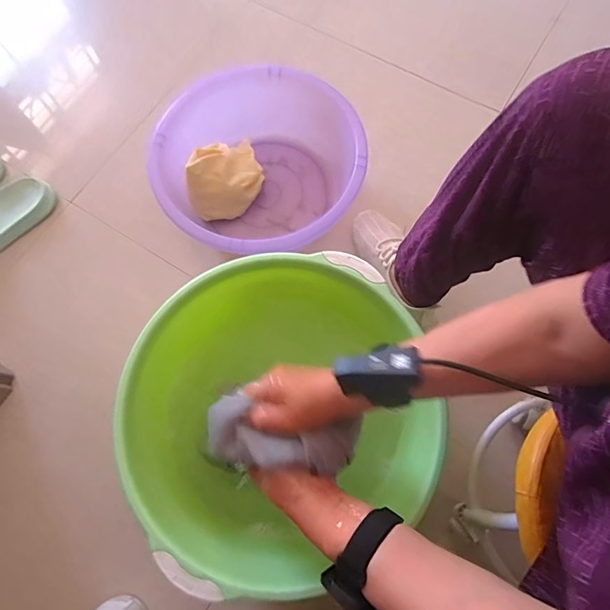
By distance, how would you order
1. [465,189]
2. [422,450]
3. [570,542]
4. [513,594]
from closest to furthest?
[570,542] < [513,594] < [465,189] < [422,450]

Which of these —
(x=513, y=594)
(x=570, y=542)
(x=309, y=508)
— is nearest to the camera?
(x=570, y=542)

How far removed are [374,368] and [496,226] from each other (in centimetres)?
20.0

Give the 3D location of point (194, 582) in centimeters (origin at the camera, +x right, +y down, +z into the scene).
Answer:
(-11.7, 29.4, 43.4)

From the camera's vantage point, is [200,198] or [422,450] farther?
[200,198]

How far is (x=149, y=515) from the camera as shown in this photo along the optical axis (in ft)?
1.462

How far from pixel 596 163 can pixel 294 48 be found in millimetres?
807

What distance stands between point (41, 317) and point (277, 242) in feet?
1.437

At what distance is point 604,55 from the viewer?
11.65 inches

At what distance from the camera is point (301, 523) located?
0.377 metres

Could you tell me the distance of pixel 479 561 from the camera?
21.79 inches

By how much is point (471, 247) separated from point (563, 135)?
16.2 centimetres

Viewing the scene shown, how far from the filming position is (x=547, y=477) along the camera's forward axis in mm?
438

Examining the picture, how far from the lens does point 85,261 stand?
72.2 centimetres

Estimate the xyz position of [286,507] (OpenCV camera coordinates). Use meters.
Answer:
(-0.018, 0.190, 0.386)

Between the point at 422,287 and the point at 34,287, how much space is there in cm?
65.5

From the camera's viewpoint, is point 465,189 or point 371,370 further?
point 465,189

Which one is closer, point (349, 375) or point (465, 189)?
point (349, 375)

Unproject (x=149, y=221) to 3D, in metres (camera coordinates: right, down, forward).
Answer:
(-0.281, -0.151, 0.737)

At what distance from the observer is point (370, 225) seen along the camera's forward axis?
679 mm

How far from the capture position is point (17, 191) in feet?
2.404

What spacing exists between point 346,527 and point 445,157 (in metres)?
0.664

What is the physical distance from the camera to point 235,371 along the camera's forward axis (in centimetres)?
58.6
